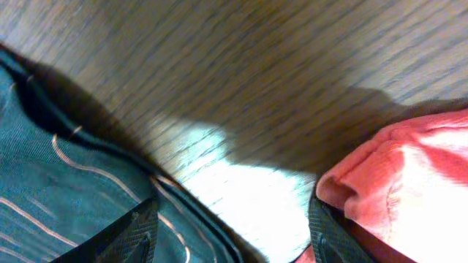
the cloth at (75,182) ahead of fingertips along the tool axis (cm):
1.1
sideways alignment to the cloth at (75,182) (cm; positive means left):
6.8
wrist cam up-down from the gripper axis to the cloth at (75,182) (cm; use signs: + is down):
-0.8
